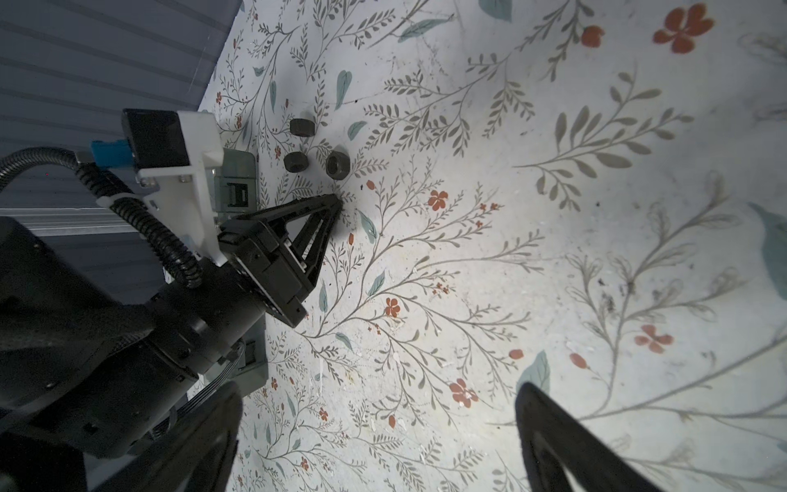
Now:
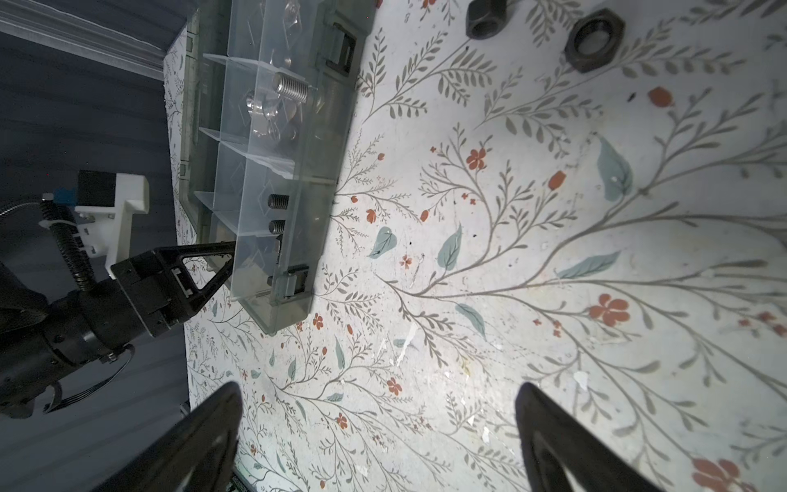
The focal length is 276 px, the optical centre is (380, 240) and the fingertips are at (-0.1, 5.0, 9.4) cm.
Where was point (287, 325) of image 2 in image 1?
[255, 393]
